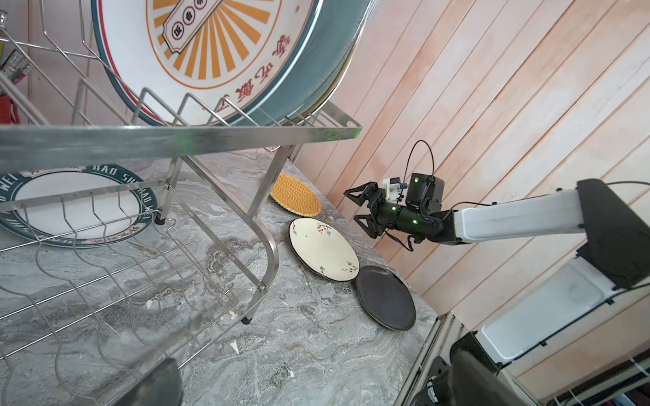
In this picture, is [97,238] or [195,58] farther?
[97,238]

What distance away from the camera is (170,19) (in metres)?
0.213

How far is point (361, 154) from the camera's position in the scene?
0.930m

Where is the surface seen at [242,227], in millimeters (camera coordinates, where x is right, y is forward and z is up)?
(-182, 590, -52)

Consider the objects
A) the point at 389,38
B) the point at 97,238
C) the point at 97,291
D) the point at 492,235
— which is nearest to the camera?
the point at 97,291

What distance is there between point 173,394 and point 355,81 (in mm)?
946

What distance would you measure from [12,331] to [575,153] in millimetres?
1006

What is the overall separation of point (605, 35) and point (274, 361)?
0.894 metres

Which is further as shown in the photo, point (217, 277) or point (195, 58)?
point (217, 277)

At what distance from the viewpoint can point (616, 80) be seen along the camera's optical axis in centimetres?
61.1

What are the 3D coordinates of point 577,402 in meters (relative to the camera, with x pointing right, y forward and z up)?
(0.586, 0.637, -0.433)

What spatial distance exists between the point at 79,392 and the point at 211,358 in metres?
0.137

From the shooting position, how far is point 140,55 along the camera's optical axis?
21.6 centimetres

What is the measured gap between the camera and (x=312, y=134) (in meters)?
0.187

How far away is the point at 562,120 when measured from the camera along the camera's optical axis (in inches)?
25.95

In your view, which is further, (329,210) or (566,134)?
(329,210)

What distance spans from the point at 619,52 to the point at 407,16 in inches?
18.85

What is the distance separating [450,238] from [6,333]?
2.097ft

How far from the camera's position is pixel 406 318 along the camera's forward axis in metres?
0.642

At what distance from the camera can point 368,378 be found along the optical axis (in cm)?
47.2

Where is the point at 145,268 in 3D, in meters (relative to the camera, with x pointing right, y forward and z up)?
(-0.273, 0.401, -0.094)

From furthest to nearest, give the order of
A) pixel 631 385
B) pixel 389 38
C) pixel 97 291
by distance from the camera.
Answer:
pixel 389 38
pixel 631 385
pixel 97 291

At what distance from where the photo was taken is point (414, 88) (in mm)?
823
